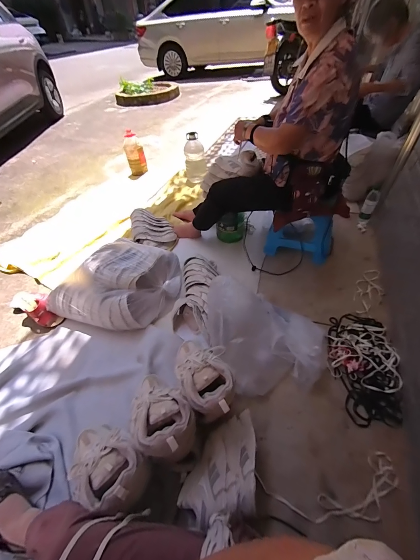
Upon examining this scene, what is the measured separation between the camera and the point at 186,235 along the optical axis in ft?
4.961

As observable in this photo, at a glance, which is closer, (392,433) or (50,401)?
(392,433)

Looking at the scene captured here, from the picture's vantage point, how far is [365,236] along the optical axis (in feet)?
4.731

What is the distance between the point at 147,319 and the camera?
107.6 cm

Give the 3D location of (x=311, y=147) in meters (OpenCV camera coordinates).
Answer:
(0.377, -0.492, 0.944)

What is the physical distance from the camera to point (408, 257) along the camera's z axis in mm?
964

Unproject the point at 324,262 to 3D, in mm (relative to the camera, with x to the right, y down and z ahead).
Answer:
(586, -90, 1302)

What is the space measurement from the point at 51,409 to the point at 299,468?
2.739 feet

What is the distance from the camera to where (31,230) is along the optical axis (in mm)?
1728

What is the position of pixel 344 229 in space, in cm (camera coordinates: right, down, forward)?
(78.8, -29.7, 149.3)

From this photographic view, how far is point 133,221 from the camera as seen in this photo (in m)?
1.502

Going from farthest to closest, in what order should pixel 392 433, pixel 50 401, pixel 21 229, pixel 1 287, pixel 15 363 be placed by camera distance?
pixel 21 229 > pixel 1 287 > pixel 15 363 > pixel 50 401 > pixel 392 433

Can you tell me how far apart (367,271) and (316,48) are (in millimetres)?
933

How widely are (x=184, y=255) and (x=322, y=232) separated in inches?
28.02

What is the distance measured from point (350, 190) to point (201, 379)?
1.628m

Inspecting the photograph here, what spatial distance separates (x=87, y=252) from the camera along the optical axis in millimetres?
1543

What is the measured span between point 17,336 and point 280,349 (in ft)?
3.785

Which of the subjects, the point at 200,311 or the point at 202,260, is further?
the point at 202,260

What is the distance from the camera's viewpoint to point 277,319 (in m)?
0.944

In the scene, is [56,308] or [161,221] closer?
[56,308]

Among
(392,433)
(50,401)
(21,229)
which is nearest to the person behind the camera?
(392,433)

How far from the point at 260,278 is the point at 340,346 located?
46.0 centimetres

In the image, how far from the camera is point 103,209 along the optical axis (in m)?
2.103
